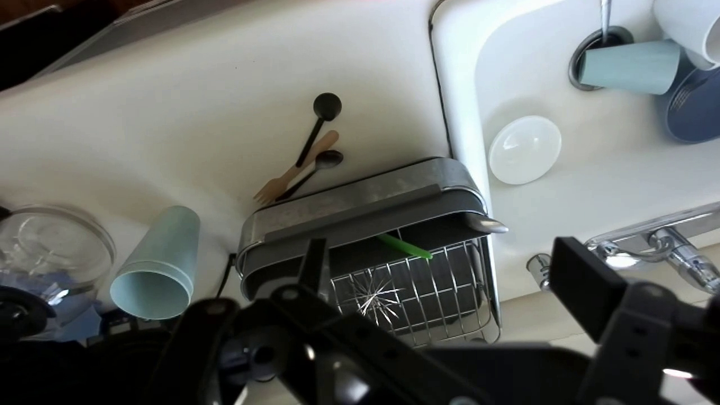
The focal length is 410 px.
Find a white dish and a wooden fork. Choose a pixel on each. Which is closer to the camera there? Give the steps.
White dish: pixel (526, 148), depth ≈ 77.4 cm
Wooden fork: pixel (298, 168), depth ≈ 57.0 cm
Comparison: 57.0 < 77.4
Closer: wooden fork
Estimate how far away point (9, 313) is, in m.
0.494
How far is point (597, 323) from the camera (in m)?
0.130
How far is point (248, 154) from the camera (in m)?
0.549
